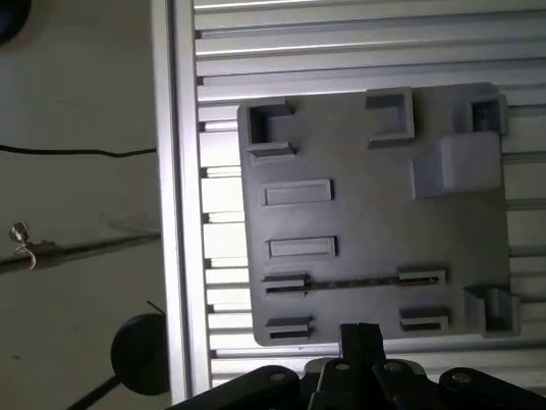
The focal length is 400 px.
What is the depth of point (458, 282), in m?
0.334
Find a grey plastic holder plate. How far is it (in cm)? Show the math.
Position in the image: (344, 246)
Edges: (247, 226), (505, 207)
Apparent size = sqrt((505 - 247)**2 + (226 - 207)**2) = 259 px
True size ~ 21.5 cm
Depth = focal length * true size / apparent size = 400 * 21.5 / 259 = 33.2 cm
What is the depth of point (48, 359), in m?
1.203
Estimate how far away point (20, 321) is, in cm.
120.5
